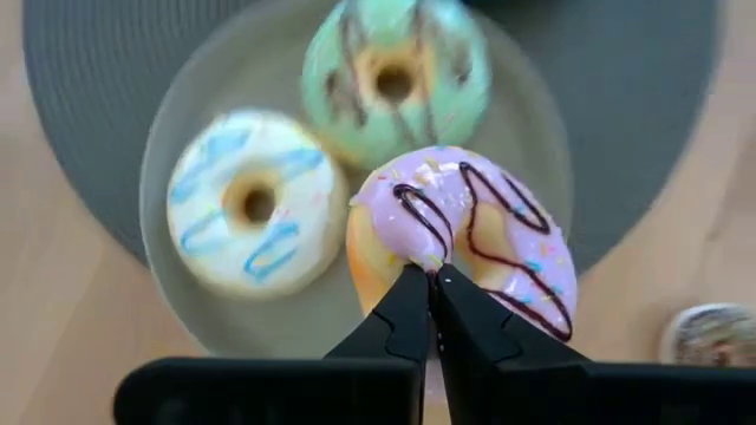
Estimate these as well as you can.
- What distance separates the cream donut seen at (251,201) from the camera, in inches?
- 6.6 in.
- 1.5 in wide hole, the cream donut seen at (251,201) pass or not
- No.
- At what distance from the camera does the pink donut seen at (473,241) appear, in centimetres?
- 12.2 cm.
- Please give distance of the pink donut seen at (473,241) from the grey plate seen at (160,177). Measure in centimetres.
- 14.3 cm.
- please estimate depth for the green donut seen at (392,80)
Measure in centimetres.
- 17.0 cm.
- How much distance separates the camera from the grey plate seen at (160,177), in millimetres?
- 174 mm.
